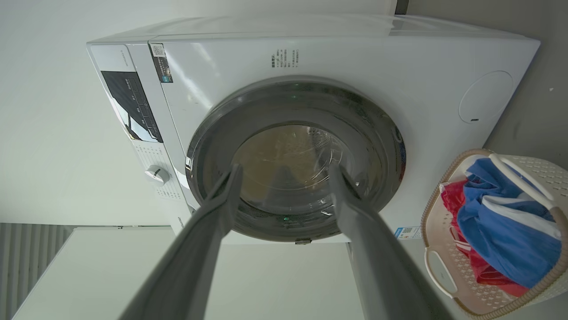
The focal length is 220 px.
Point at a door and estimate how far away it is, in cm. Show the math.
Pixel: (368, 134)
Edges: (185, 160), (405, 160)
Size in pixels = 405 - 185 = 220 px
Physical size ~ 46.0 cm
Depth = focal length * physical size / size in pixels = 220 * 46.0 / 220 = 46.0 cm
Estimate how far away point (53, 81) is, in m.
0.938
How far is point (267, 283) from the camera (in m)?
1.283
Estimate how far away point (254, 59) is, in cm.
37.7
